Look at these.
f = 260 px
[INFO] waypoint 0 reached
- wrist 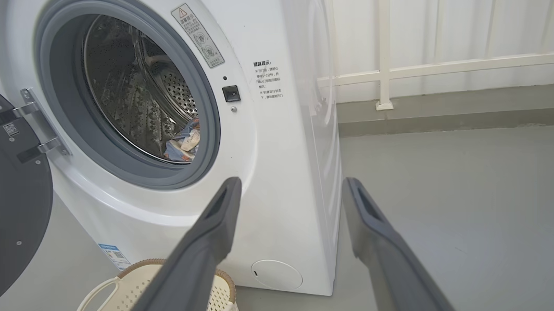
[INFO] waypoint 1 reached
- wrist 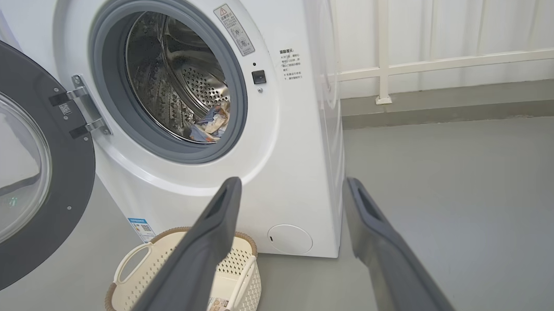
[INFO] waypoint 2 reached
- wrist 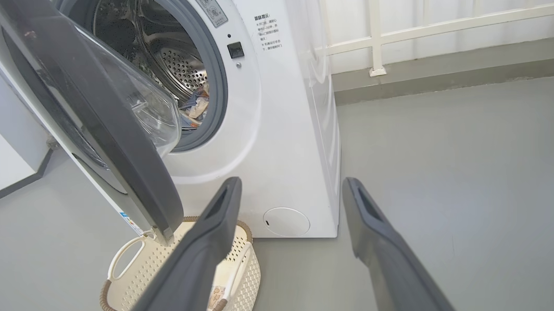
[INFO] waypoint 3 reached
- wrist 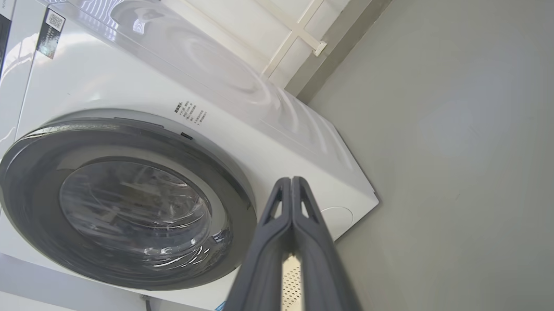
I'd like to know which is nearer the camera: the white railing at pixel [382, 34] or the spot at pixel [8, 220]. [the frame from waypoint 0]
The spot at pixel [8, 220]
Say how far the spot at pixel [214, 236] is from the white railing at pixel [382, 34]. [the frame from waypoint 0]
Roughly 104.0 cm
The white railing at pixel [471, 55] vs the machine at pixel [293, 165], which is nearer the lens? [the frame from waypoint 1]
The machine
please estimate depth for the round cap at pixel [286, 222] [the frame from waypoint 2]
Roughly 56.1 cm
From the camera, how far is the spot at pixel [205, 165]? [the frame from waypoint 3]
Roughly 37.5 cm
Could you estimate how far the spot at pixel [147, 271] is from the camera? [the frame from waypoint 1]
Roughly 58.3 cm
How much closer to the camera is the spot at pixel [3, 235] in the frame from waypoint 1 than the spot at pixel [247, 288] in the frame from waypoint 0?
15.9 cm
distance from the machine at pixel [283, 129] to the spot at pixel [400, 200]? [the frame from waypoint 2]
Roughly 39.0 cm
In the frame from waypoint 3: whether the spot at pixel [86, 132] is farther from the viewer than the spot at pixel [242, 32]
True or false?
False
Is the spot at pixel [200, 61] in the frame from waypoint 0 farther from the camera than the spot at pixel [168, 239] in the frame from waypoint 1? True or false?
False
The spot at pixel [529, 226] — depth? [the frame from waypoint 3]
Roughly 34.4 cm
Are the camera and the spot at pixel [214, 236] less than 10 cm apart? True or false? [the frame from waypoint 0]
True
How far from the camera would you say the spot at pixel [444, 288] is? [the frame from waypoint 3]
Roughly 40.5 cm
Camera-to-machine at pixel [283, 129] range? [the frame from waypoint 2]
Roughly 41.6 cm
